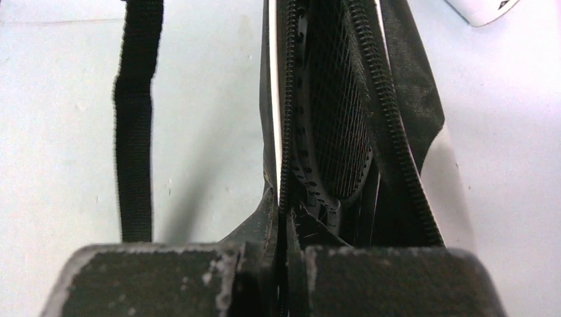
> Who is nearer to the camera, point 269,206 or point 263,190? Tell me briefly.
point 269,206
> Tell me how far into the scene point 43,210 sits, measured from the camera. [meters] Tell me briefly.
Looks like 0.185m.
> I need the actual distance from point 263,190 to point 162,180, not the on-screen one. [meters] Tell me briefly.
Close to 0.079m.
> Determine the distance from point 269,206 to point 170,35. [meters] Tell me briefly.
Approximately 0.186m.
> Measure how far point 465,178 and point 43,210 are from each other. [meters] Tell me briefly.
It comes to 0.408m.
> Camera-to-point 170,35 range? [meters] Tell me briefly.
The camera is 0.230m from point 170,35.
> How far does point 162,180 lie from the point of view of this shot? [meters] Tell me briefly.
About 0.214m.
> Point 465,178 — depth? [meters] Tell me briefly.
0.342m.
